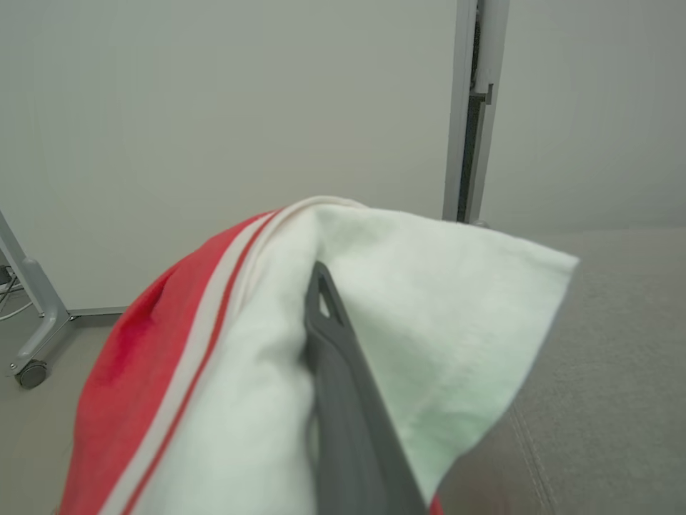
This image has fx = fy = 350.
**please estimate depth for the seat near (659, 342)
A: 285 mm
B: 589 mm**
A: 285 mm

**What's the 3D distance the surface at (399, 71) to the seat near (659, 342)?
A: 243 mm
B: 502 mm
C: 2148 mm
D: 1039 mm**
B: 502 mm

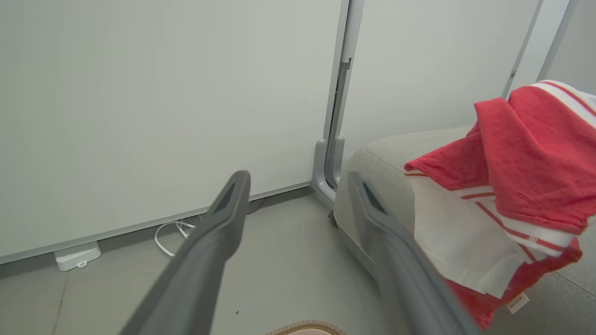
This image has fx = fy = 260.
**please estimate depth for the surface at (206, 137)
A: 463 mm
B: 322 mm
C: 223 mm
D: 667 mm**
D: 667 mm

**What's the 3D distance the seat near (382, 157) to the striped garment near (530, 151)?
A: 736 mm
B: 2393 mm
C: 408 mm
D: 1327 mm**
C: 408 mm

